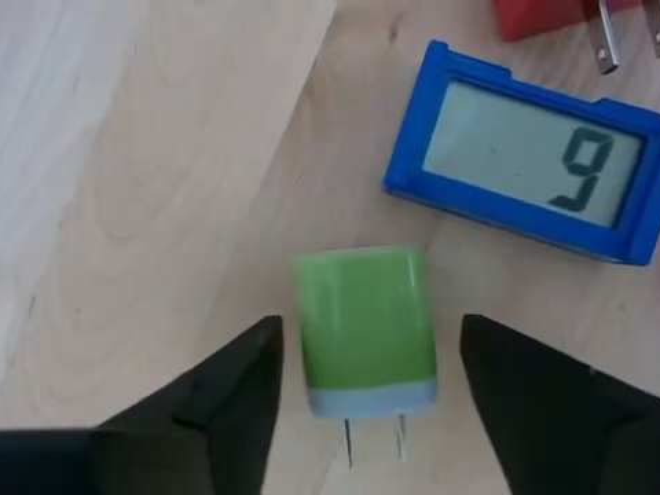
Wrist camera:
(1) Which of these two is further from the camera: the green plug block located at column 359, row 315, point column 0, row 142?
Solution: The more distant is point column 0, row 142.
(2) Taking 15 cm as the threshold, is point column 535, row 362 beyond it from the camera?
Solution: no
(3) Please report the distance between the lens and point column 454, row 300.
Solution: 11.5 cm, roughly.
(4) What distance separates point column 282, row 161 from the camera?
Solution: 11.6 cm, roughly.
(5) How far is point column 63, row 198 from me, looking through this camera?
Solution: It's about 12.1 cm away.
